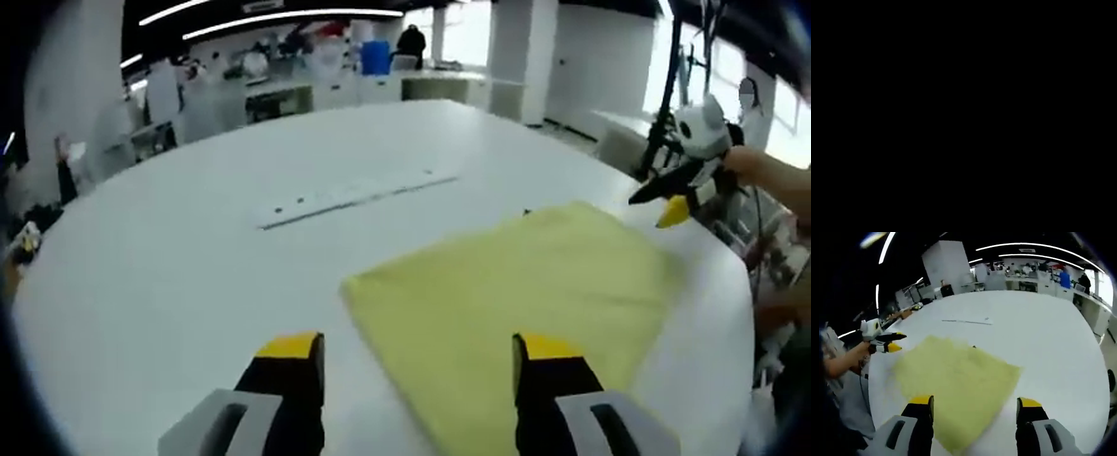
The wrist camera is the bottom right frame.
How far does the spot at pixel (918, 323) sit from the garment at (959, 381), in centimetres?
60.1 cm

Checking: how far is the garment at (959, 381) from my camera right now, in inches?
7.8 in, roughly.

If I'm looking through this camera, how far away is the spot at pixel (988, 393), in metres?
0.162 m from the camera.

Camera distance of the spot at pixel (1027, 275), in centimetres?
I'd say 242.7 cm.

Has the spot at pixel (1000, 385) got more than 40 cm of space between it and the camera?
No.

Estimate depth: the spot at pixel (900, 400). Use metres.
The depth is 0.190 m.

